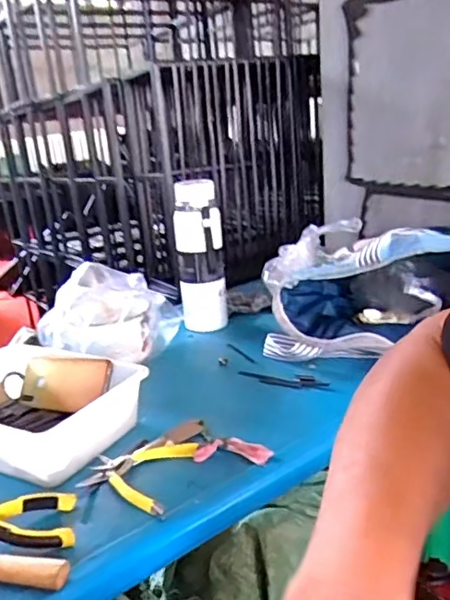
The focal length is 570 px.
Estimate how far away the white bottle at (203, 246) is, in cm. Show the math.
Edges: (194, 179), (207, 332)
Physical size across the line of sight ~ 29.3 cm
Size in pixels = sqrt((207 - 194)**2 + (332 - 179)**2) = 154 px
Depth = focal length * physical size / size in pixels = 570 * 29.3 / 154 = 108.4 cm
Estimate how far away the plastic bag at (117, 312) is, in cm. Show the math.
Edges: (54, 301), (179, 326)
Physical size across the line of sight ~ 22.3 cm
Size in pixels = sqrt((179 - 54)**2 + (326 - 301)**2) = 127 px
Depth = focal length * physical size / size in pixels = 570 * 22.3 / 127 = 100.1 cm
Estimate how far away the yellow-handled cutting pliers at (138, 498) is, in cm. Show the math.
Edges: (76, 485), (199, 444)
Physical size across the line of sight ~ 14.6 cm
Size in pixels = sqrt((199 - 76)**2 + (485 - 444)**2) = 130 px
Depth = focal length * physical size / size in pixels = 570 * 14.6 / 130 = 64.0 cm
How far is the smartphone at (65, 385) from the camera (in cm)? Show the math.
Edges: (22, 385), (108, 385)
Physical size across the line of sight ~ 12.4 cm
Size in pixels = 108 - 22 = 86 px
Depth = focal length * physical size / size in pixels = 570 * 12.4 / 86 = 82.2 cm
